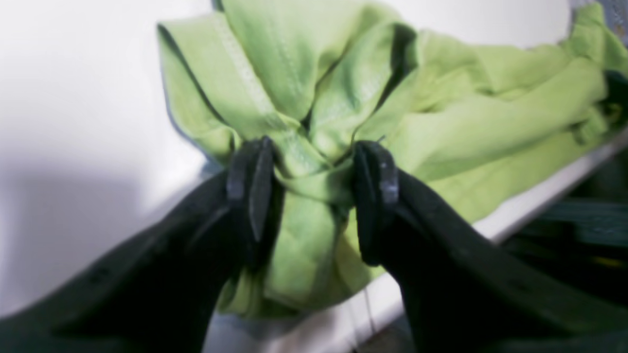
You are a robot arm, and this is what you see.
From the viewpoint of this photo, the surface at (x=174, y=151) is 4 inches away.
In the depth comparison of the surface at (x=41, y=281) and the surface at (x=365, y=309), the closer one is the surface at (x=41, y=281).
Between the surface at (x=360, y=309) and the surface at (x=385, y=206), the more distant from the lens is the surface at (x=360, y=309).
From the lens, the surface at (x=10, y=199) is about 4 inches away.
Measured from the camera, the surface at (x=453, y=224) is 3 inches away.
